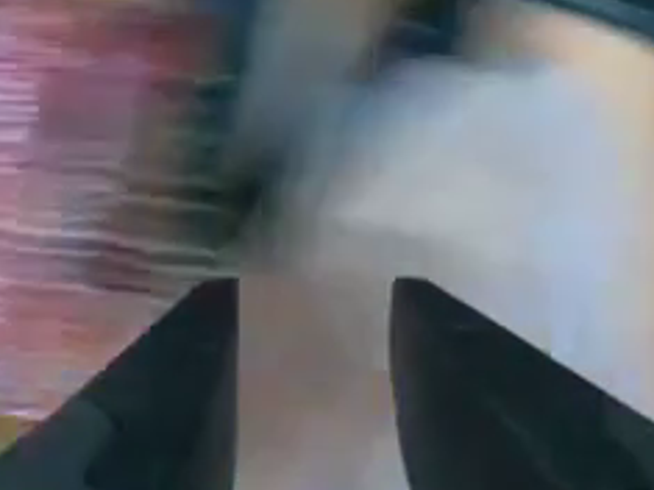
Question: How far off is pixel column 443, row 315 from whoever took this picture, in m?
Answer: 0.096 m

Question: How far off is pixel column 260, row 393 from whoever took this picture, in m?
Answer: 0.265 m

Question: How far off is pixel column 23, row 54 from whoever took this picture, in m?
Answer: 0.184 m

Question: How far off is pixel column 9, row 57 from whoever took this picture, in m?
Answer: 0.184 m

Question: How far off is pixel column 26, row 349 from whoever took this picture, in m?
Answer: 0.179 m

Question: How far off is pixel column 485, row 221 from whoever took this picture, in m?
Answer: 0.302 m

